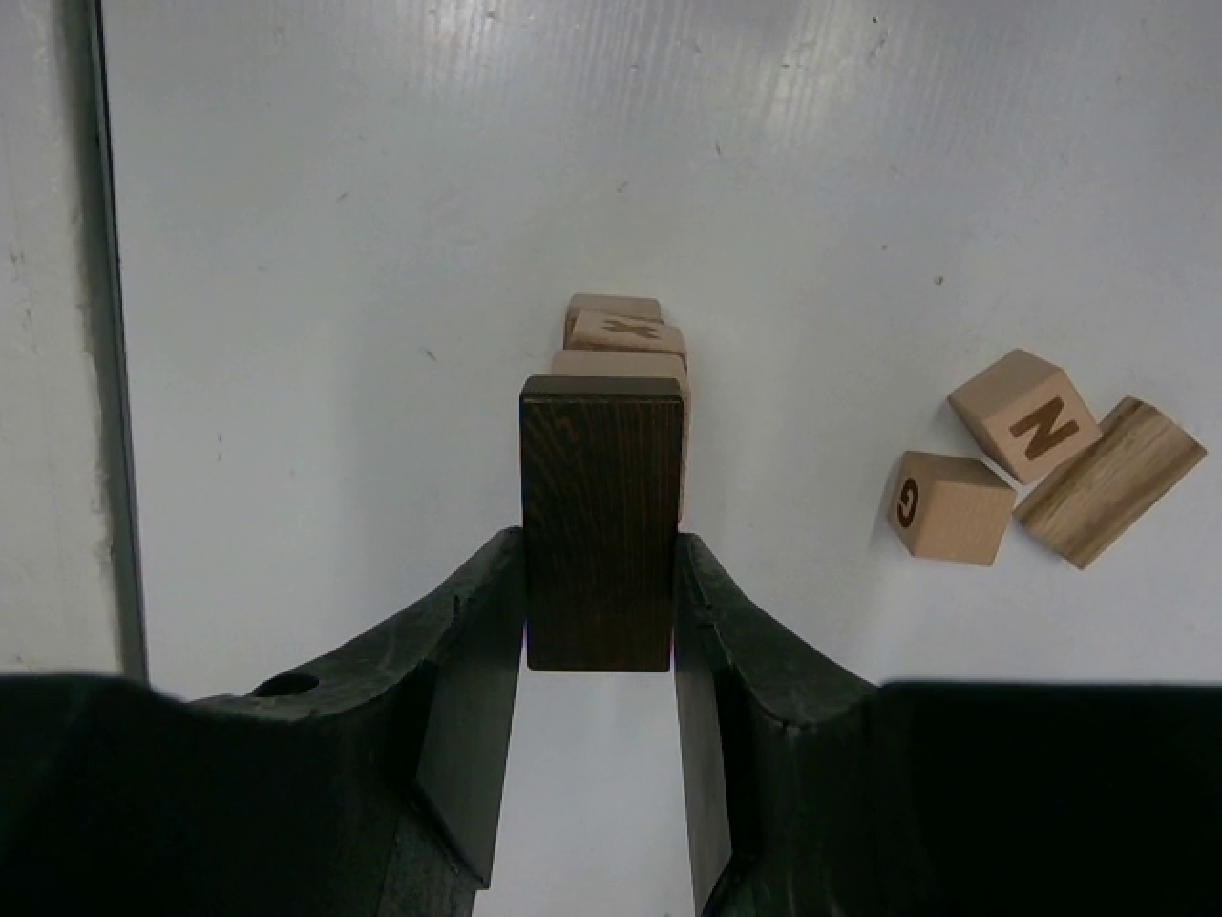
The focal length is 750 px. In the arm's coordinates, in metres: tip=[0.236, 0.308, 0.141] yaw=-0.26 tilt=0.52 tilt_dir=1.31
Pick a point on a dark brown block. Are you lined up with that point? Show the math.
Dark brown block: pixel (602, 518)
Where the gripper would land: (599, 547)
Offset right in the image ≈ 0.000 m
Offset up in the image ≈ 0.006 m
Image right, in the arm's axes = (cos(yaw), sin(yaw)) = (cos(-0.26), sin(-0.26)) = (0.966, -0.257)
Image up, in the arm's axes = (-sin(yaw), cos(yaw)) = (0.257, 0.966)
Move = offset right × image right + offset up × image up = 0.000 × (0.966, -0.257) + 0.006 × (0.257, 0.966) = (0.002, 0.006) m
Target = tip + move = (0.236, 0.308) + (0.002, 0.006) = (0.238, 0.314) m
Length of the move = √(0.002² + 0.006²) = 0.006 m
Lined up (within 0.02 m)? 0.006 < 0.02, so yes
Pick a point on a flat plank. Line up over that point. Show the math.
Flat plank: pixel (1112, 480)
Where the gripper would land: (599, 547)
Offset right in the image ≈ 0.178 m
Offset up in the image ≈ -0.034 m, after correcting for the viewing angle (in raw pixels, the point is above the landing spot)
Image right, in the arm's axes = (cos(yaw), sin(yaw)) = (cos(-0.26), sin(-0.26)) = (0.966, -0.257)
Image up, in the arm's axes = (-sin(yaw), cos(yaw)) = (0.257, 0.966)
Move = offset right × image right + offset up × image up = 0.178 × (0.966, -0.257) + (-0.034) × (0.257, 0.966) = (0.163, -0.079) m
Target = tip + move = (0.236, 0.308) + (0.163, -0.079) = (0.399, 0.229) m
Length of the move = √(0.163² + (-0.079)²) = 0.181 m
Lined up before the move (within 0.02 m)? 0.181 ≥ 0.02, so no
